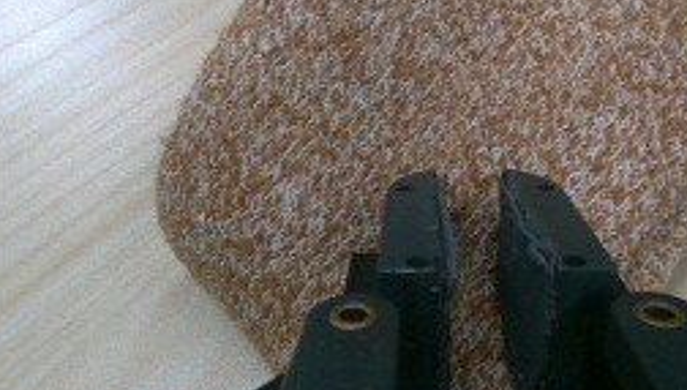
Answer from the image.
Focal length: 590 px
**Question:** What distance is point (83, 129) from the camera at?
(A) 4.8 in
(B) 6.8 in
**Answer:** B

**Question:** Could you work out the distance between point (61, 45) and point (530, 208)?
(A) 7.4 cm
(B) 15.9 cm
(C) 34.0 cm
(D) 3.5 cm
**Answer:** B

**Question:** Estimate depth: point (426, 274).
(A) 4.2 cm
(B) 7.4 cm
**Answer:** B

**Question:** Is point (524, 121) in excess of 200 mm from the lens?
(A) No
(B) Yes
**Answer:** A

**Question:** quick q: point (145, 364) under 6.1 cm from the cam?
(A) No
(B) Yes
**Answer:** A

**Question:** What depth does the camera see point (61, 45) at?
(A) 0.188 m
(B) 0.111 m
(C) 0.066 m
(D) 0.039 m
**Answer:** A

